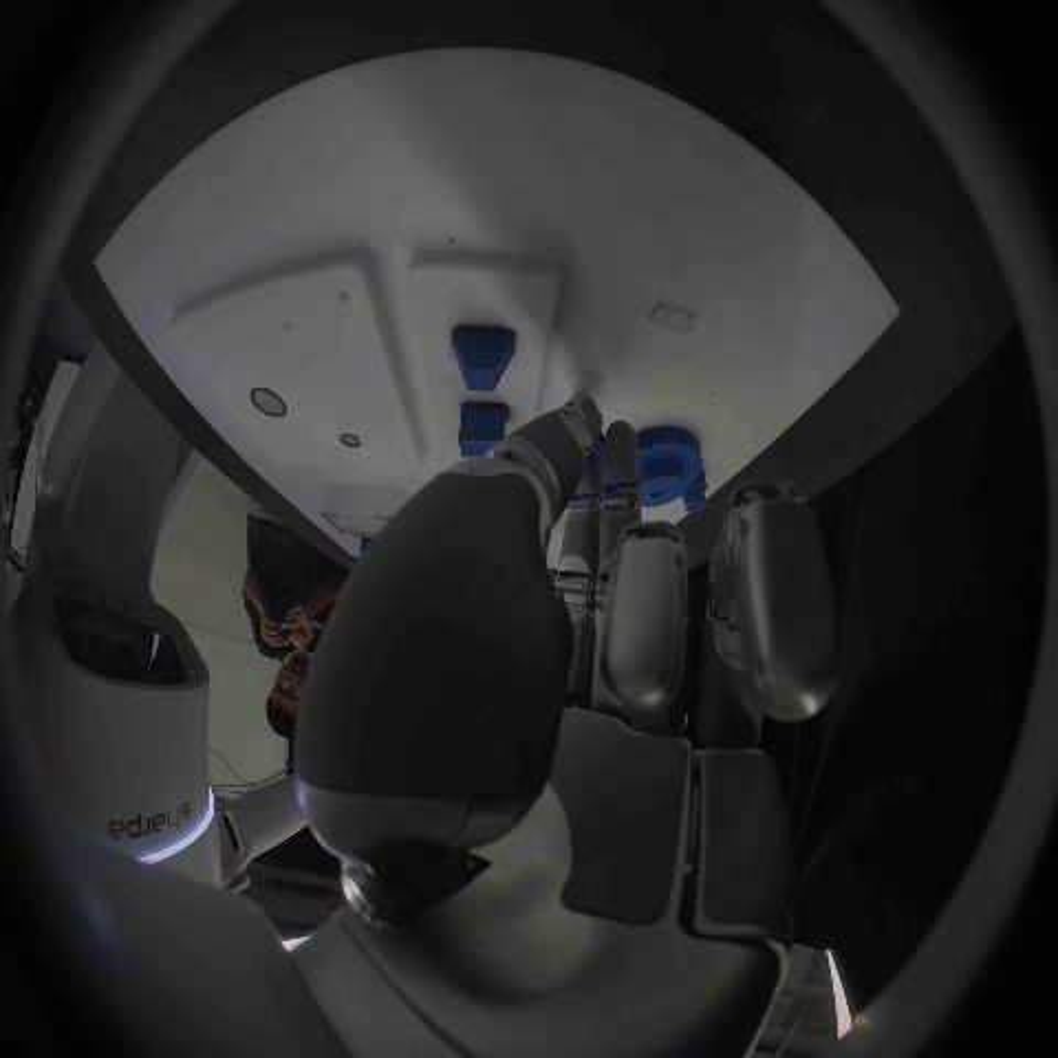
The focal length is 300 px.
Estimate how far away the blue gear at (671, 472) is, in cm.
16.4
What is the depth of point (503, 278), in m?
0.085
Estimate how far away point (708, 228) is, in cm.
7.0
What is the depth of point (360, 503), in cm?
21.3
